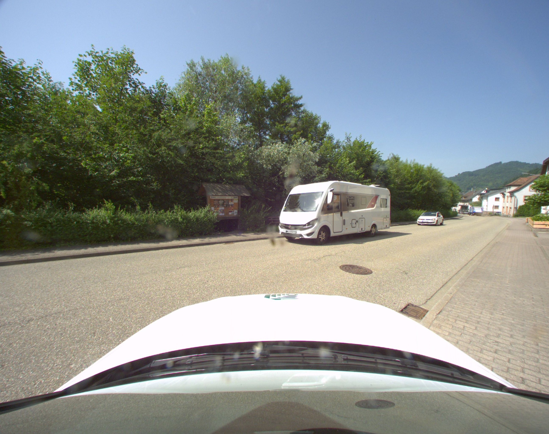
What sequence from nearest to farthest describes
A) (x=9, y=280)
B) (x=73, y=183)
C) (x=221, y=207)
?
(x=9, y=280), (x=73, y=183), (x=221, y=207)

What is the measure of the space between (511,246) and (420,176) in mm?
28835

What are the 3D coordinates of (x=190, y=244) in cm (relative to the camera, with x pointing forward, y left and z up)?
(783, 335, -107)

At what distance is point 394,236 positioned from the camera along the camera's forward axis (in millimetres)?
11322

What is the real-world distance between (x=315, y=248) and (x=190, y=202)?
7853mm

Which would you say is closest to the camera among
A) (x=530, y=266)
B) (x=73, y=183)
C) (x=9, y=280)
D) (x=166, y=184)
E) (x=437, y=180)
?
(x=9, y=280)

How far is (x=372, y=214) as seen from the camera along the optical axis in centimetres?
1112

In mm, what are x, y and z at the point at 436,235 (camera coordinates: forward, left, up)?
(12882, -9888, -1205)

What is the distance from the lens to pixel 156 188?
984 cm

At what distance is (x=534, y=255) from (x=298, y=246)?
8188mm

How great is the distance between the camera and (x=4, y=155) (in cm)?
613

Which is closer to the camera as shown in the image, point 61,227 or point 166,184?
point 61,227

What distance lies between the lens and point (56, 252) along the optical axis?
235 inches

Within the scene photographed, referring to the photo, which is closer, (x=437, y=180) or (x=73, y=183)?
(x=73, y=183)

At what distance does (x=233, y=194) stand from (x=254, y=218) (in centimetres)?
184

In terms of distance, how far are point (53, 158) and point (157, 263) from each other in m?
8.47

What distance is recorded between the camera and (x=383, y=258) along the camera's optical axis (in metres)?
6.57

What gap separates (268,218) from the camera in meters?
14.9

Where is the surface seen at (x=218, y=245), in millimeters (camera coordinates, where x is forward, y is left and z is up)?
(8090, 2356, -1149)

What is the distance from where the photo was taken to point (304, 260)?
5.89 m

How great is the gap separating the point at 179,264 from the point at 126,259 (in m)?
1.74

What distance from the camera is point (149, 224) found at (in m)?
8.27

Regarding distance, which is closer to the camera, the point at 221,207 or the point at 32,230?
the point at 32,230
